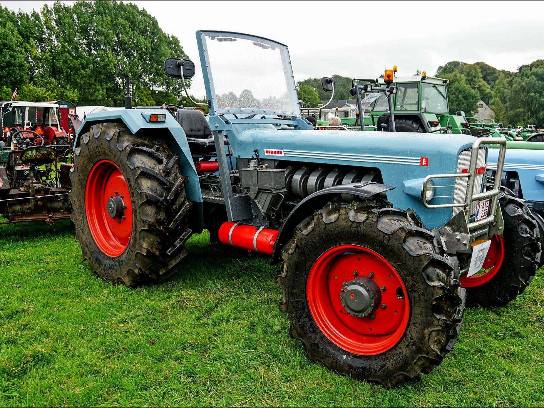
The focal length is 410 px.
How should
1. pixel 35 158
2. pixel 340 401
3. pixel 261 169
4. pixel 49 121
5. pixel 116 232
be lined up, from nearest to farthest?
pixel 340 401
pixel 261 169
pixel 116 232
pixel 35 158
pixel 49 121

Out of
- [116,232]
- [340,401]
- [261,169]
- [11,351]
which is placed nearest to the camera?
[340,401]

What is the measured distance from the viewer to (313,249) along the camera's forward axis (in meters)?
2.77

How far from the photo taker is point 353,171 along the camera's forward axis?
10.2 feet

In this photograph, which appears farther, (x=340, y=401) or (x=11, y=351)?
(x=11, y=351)

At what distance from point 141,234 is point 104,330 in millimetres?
905

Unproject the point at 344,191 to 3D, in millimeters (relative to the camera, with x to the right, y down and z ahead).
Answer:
(472, -79, 2675)

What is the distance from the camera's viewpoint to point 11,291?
384 centimetres

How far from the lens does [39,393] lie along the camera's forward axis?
245 cm

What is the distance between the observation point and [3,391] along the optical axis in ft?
8.20

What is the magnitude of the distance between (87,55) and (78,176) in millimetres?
35194

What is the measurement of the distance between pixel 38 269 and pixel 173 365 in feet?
8.23

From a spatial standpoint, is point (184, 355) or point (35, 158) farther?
point (35, 158)

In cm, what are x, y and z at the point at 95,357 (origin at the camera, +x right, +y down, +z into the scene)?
(-120, 105, 280)

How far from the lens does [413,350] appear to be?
7.82 feet

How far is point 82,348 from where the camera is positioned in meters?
2.90

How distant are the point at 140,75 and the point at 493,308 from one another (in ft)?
122

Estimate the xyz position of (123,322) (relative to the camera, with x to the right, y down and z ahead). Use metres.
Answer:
(-1.19, 0.95, 3.31)

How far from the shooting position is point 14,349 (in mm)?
2856

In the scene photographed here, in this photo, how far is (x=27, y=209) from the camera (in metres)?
5.45

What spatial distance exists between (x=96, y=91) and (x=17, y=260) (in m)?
33.4

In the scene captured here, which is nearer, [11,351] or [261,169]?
[11,351]

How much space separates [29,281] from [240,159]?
2425mm
